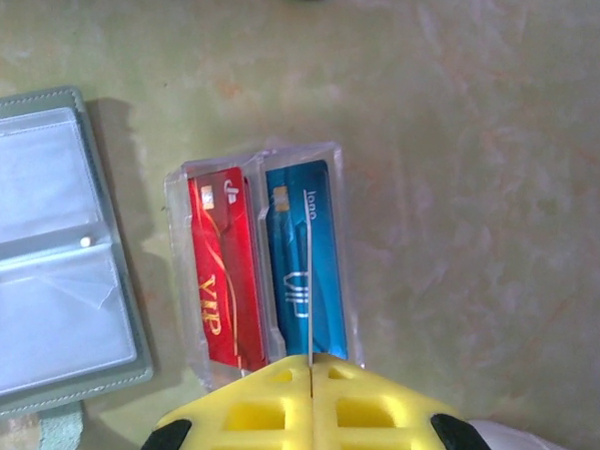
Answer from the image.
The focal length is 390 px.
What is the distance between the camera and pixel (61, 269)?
19.8 cm
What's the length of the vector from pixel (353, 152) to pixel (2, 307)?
19.9 cm
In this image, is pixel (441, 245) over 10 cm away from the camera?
yep
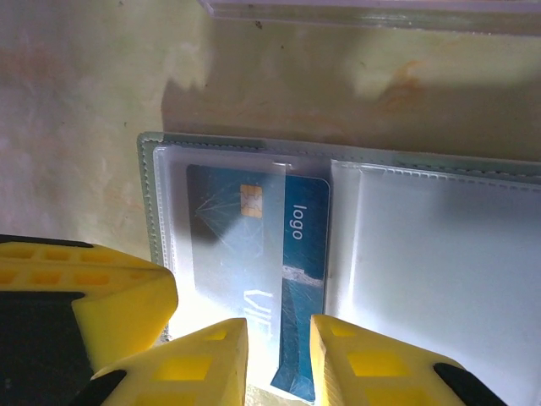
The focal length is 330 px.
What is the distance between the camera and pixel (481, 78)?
7.9 cm
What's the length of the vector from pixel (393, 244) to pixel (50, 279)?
10.2 cm
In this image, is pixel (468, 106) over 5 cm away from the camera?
yep
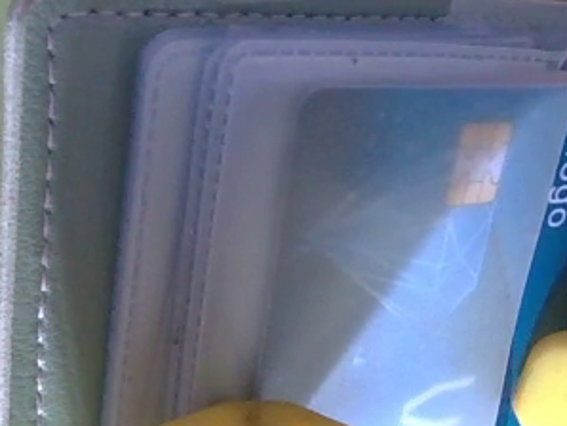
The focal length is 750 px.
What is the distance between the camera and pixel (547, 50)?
10.3 cm
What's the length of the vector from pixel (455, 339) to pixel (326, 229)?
3.3 cm
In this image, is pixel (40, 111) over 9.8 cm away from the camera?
nope
